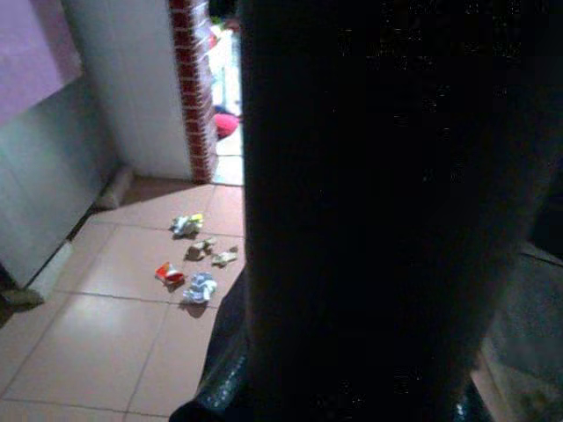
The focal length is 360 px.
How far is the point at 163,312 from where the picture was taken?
940mm

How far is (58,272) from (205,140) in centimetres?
61.6

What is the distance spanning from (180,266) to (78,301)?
0.907 ft

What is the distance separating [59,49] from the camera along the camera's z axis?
0.953 m

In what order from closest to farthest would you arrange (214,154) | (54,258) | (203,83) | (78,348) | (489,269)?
(489,269) → (78,348) → (54,258) → (203,83) → (214,154)

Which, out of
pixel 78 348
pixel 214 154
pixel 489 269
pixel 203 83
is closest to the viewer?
pixel 489 269

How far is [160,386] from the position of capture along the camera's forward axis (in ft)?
2.645

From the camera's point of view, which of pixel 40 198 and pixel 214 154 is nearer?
pixel 40 198

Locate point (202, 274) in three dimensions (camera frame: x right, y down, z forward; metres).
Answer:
(-0.218, 0.198, 1.004)

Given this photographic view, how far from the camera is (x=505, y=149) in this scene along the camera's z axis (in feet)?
0.174

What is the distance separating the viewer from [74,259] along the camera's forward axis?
106.2 centimetres

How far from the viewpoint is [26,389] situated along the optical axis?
801 millimetres

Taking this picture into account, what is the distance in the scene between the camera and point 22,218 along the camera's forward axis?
0.880 m

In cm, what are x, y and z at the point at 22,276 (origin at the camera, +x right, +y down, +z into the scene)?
(-63.9, 18.0, 88.7)

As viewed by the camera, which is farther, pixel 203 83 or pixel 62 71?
pixel 203 83

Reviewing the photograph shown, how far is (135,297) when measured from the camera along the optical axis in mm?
973

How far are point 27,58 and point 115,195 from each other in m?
0.495

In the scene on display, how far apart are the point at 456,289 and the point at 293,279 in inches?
1.11

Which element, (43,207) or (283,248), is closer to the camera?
(283,248)

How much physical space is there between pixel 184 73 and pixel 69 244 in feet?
2.053

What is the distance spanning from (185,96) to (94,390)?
0.863 m

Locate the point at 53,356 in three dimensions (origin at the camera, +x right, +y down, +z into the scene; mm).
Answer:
(-540, 363, 850)

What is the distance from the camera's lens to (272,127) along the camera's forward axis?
0.190ft
